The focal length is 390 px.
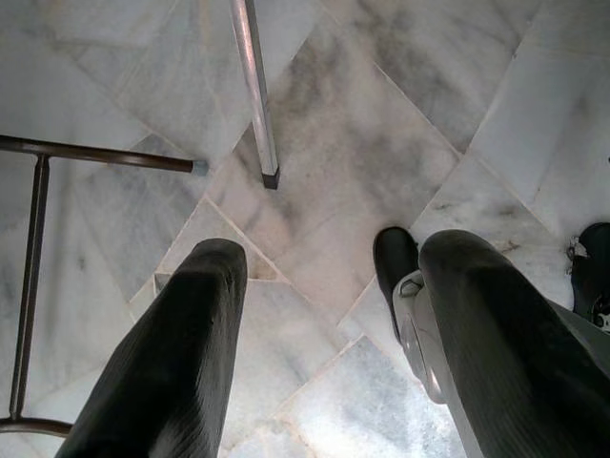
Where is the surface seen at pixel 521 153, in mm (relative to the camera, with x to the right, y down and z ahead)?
(320, -119, 580)

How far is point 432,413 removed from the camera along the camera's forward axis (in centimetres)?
61.9

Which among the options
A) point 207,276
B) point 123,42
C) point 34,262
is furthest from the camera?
point 123,42

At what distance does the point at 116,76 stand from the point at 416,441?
793 mm

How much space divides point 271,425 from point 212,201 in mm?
396

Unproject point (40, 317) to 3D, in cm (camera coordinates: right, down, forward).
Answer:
(-50.5, 15.9, 71.5)

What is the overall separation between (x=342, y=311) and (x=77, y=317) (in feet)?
1.603

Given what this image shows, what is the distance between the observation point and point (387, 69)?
1.961 ft

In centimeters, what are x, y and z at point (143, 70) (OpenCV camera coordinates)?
(-28.4, -27.5, 64.9)

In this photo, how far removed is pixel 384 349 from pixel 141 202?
1.575 feet

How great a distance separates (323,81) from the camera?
2.004ft

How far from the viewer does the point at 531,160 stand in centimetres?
57.8

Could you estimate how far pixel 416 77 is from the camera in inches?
23.36

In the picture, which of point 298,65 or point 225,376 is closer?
point 225,376

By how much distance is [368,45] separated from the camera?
0.598m

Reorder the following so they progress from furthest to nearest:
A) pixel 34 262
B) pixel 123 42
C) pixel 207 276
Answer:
pixel 123 42 → pixel 34 262 → pixel 207 276

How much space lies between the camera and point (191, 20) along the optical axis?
2.066 ft

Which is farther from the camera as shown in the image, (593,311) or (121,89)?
(121,89)

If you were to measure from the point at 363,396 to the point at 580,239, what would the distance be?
1.359 ft

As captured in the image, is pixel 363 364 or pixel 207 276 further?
pixel 363 364

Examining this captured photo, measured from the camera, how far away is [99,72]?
2.170ft

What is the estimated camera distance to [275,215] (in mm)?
635

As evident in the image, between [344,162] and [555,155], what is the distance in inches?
12.37
